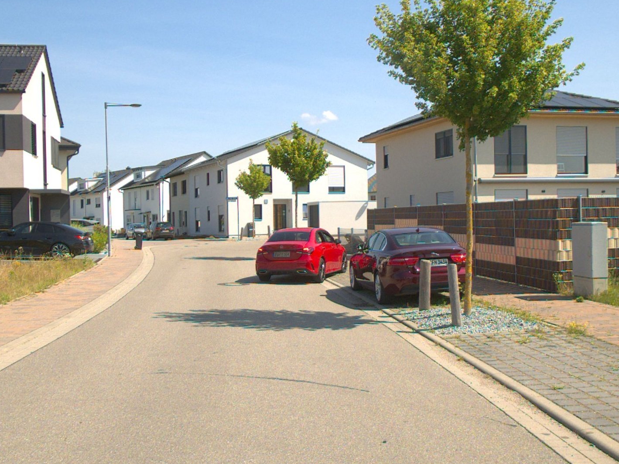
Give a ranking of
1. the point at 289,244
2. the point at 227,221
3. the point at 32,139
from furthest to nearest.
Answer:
the point at 227,221 → the point at 32,139 → the point at 289,244

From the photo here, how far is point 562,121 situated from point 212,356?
92.2 feet

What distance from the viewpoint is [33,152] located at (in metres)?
30.4

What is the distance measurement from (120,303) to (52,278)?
4.83 metres

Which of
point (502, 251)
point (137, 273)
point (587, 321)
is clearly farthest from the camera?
point (137, 273)

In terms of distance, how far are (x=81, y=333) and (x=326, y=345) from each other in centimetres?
361

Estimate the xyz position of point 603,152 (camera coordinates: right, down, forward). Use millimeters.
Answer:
(13673, -3520, 33330)

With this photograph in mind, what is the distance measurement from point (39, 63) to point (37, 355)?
25985 millimetres

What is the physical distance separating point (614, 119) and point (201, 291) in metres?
24.9

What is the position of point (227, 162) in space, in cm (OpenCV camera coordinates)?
(-655, -531, 5628)

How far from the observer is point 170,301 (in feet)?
46.8

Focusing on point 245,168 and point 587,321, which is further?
point 245,168

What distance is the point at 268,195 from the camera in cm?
5764

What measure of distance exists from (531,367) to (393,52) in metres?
5.70

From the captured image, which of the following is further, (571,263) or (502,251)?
(502,251)

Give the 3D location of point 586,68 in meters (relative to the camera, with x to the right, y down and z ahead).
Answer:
(4.34, -2.44, 11.19)

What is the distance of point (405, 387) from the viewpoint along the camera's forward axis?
22.6 ft

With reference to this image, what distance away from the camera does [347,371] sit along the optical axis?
7.50 m

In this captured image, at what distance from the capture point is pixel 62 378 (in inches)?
276

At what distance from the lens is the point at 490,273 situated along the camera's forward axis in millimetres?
17983

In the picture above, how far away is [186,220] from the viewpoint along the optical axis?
225 ft

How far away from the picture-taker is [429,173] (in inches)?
1363

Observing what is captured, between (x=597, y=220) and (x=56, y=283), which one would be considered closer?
(x=597, y=220)
